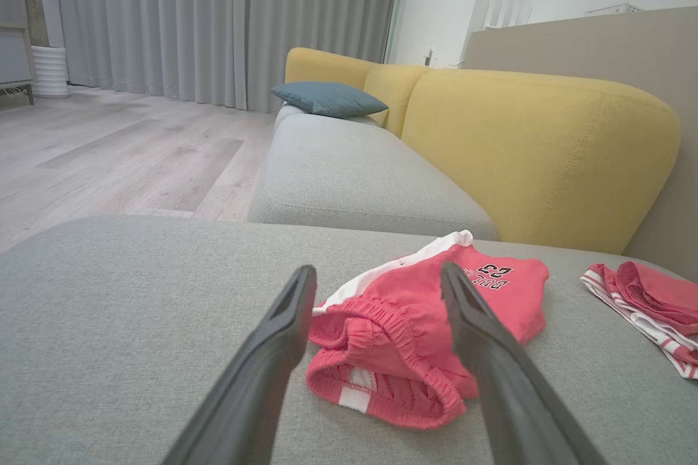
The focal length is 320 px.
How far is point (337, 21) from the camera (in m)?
3.25
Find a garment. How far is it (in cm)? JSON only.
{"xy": [386, 370], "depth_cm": 22.0}
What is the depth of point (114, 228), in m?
0.37
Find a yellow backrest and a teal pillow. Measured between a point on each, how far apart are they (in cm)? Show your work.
Yellow backrest: at (552, 144), depth ≈ 67.1 cm
Teal pillow: at (328, 99), depth ≈ 161.9 cm
Offset across the image ≈ 82.7 cm
Depth offset = 161.9 − 67.1 = 94.8 cm
Straight-line distance = √(offset across the image² + depth offset²) = √(82.7² + 94.8²) = 125.8 cm
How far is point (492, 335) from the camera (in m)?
0.07
